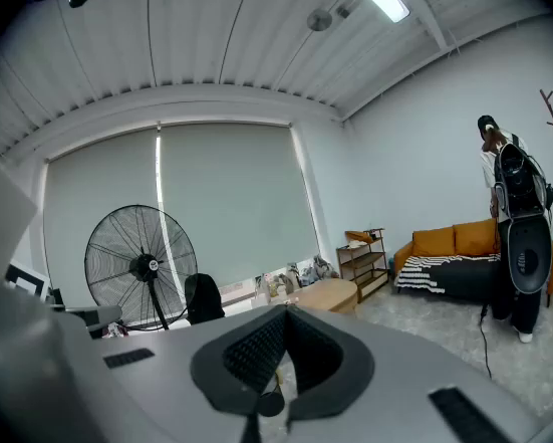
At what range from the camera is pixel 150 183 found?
134.1 centimetres

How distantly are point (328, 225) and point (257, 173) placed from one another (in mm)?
1078

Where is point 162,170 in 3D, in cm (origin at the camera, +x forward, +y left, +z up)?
(139.8, 122.1, 55.7)

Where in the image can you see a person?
[527, 308]

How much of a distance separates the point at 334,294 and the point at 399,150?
212.4cm

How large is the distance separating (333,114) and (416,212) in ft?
6.526

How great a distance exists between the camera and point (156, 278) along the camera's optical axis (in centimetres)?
81.5

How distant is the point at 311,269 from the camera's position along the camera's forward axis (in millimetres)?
1693

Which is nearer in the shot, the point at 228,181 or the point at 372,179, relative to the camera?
the point at 228,181

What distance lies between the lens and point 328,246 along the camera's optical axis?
5.947 feet

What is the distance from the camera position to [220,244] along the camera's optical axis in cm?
152.4

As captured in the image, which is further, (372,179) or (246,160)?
(372,179)

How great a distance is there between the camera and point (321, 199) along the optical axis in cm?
184.8

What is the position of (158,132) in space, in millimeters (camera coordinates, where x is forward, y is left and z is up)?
(1392, 1364, 1038)

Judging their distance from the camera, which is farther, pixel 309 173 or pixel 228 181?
pixel 309 173

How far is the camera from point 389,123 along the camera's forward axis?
1698 mm

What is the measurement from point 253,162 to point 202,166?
590 millimetres

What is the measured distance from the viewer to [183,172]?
4.848 feet
